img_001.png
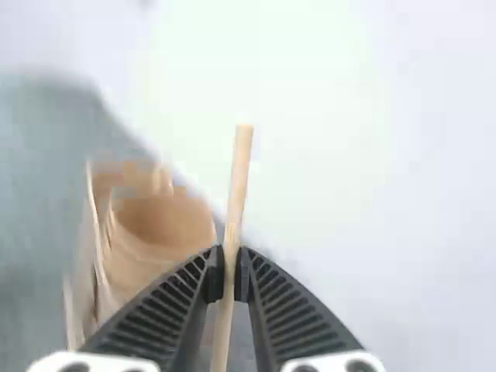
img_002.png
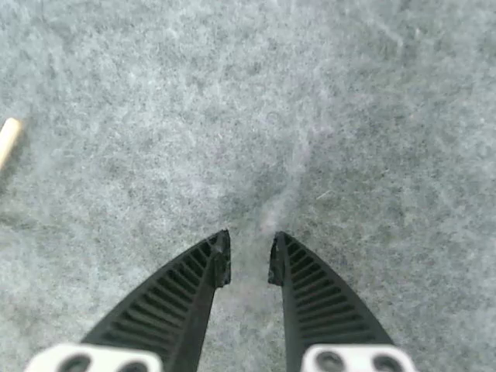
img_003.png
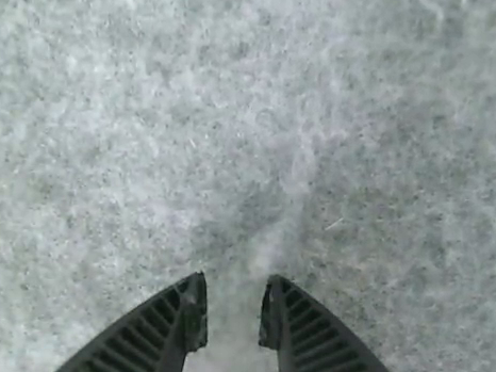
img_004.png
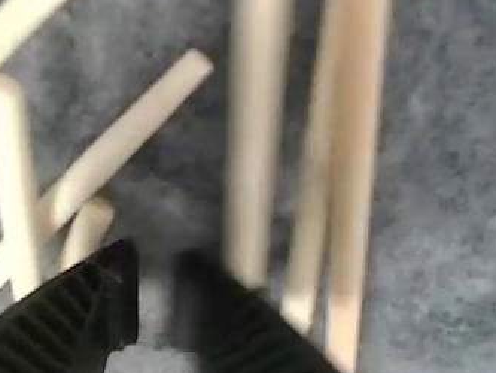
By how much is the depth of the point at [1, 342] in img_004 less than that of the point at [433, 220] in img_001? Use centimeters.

30.8 cm

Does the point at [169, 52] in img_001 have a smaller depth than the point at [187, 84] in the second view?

no

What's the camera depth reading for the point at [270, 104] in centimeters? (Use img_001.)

48.7 cm

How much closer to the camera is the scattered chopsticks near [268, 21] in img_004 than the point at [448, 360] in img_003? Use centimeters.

3.5 cm

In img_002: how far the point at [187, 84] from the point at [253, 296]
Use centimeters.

8.8 cm

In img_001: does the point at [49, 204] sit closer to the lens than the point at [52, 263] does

no

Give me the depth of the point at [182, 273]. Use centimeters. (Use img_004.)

12.1 cm

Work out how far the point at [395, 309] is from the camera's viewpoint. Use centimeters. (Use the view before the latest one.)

13.5 cm

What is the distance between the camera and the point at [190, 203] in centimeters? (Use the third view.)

13.9 cm

